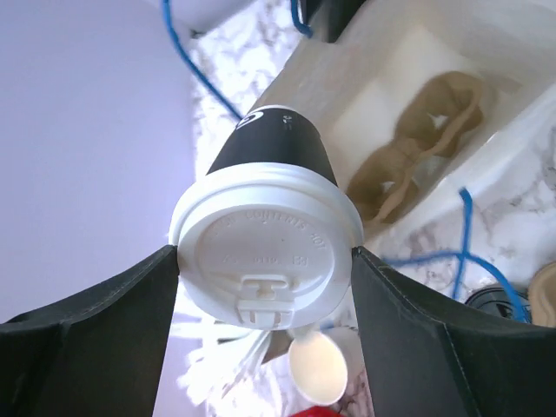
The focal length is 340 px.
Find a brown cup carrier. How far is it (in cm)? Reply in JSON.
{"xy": [383, 188], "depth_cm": 48.0}
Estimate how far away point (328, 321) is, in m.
0.54
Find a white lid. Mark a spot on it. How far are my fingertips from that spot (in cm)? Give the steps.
Where the fingertips would meet: pixel (265, 255), depth: about 14.9 cm
White lid: pixel (265, 234), depth: about 13.9 cm
Ahead = object depth - fingertip depth = 13.9 - 14.9 = -1.0 cm
Right of the fingertips: about 0.0 cm
Down from the fingertips: about -1.0 cm
Distance = sqrt(ahead^2 + right^2 + down^2) = sqrt((-1.0)^2 + 0.0^2 + (-1.0)^2) = 1.4 cm
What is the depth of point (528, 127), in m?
0.40
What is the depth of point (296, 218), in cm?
13.2
